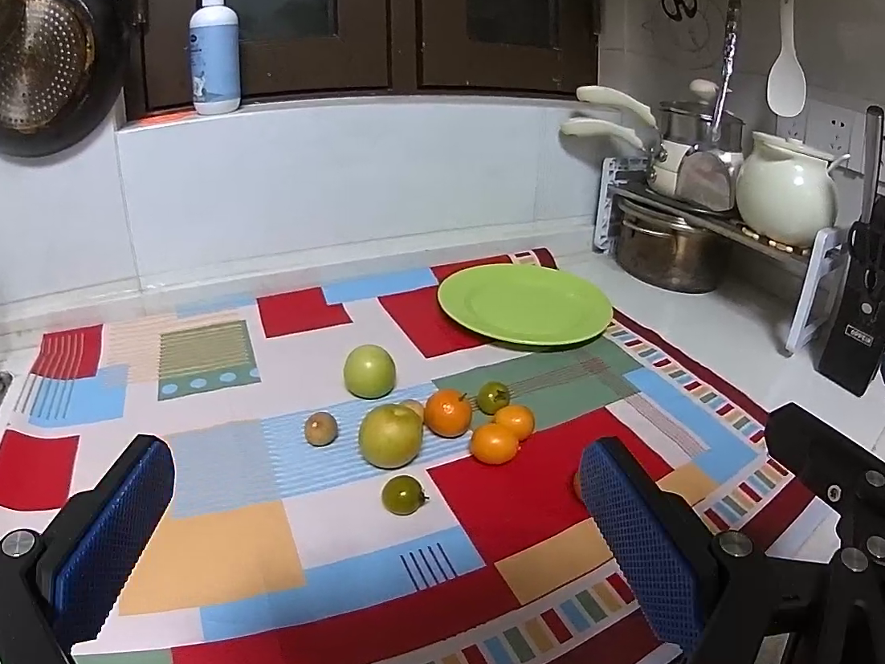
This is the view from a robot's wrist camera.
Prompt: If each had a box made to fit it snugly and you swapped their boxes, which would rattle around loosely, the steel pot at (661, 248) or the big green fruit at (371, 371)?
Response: the big green fruit

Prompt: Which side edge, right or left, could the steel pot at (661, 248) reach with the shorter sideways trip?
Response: right

